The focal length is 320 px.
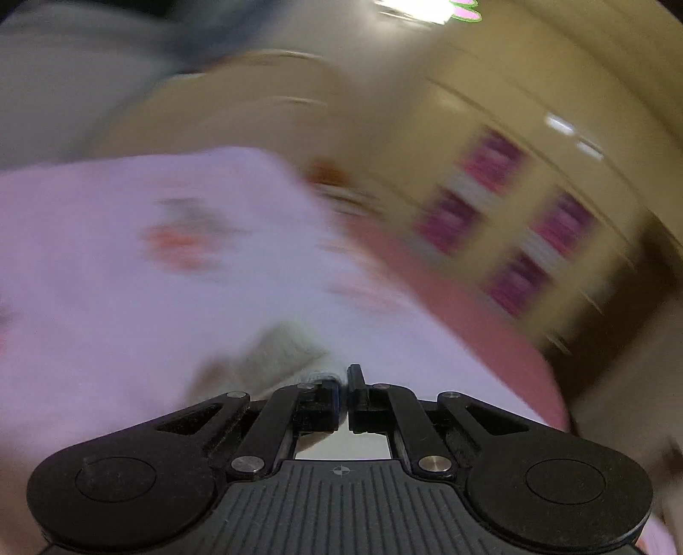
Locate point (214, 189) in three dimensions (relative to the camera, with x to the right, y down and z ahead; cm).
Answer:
(-14.6, -11.9, 32.9)

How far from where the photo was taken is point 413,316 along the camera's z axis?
1.352 feet

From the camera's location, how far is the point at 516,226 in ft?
7.153

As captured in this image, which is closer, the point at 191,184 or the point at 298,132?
the point at 191,184

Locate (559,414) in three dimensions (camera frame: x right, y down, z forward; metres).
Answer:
(1.039, 0.578, 1.190)

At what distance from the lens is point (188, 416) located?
79 millimetres

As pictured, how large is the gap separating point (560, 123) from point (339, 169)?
71.30 inches

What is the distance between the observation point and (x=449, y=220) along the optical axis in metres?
2.379

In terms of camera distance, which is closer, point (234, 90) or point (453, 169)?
point (234, 90)

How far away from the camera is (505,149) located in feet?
6.706

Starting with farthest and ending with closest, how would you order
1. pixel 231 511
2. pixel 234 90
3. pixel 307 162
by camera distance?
pixel 307 162 → pixel 234 90 → pixel 231 511

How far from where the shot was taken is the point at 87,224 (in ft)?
0.605

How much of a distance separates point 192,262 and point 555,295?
269.5cm

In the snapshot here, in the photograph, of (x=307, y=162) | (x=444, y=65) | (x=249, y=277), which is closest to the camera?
(x=249, y=277)

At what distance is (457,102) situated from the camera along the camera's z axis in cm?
206.4

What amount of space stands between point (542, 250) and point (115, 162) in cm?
262.9

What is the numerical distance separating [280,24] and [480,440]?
125.7cm

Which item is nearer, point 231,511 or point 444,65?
point 231,511

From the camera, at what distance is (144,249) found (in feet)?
0.712

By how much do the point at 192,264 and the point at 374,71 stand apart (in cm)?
178.6

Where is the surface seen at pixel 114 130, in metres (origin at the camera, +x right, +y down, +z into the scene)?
(-0.603, -0.432, 0.595)

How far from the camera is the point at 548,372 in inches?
62.82

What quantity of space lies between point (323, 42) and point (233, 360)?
138.3cm
